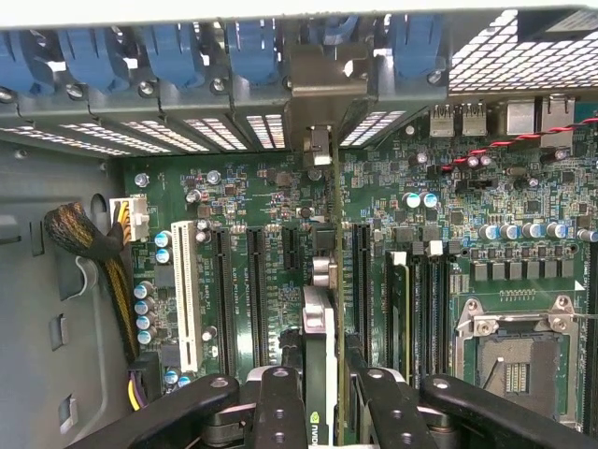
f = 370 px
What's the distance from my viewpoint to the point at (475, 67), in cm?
Approx. 14.0 centimeters.
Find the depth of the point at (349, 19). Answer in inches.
Approx. 3.6 inches.
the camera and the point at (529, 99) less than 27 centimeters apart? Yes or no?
Yes.
